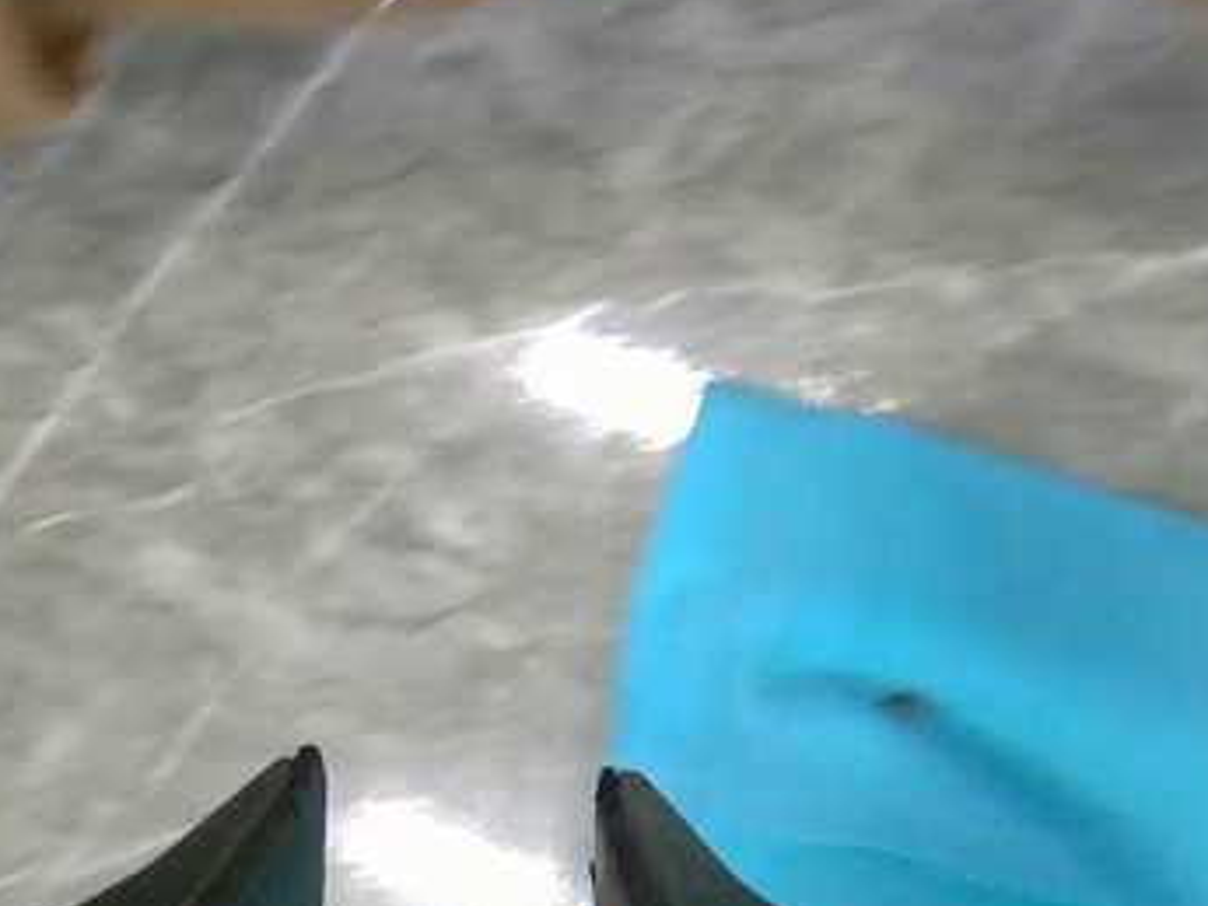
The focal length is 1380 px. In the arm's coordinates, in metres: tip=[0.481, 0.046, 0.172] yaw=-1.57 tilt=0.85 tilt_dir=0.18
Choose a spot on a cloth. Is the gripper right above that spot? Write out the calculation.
Cloth: pixel (1136, 781)
Spot straight below the gripper: (638, 680)
Gap right in the picture ≈ 0.102 m
Gap up in the picture ≈ -0.019 m
Picture right, in the arm's axes = (cos(yaw), sin(yaw)) = (cos(-1.57), sin(-1.57)) = (0.001, -1.000)
Picture up, in the arm's axes = (-sin(yaw), cos(yaw)) = (1.000, 0.001)
Move = gap right × picture right + gap up × picture up = 0.102 × (0.001, -1.000) + (-0.019) × (1.000, 0.001) = (-0.019, -0.102) m
Goal = tip + move = (0.481, 0.046) + (-0.019, -0.102) = (0.462, -0.056) m
Distance to move = √((-0.019)² + (-0.102)²) = 0.104 m
Lined up (within 0.02 m)? 0.104 ≥ 0.02, so no
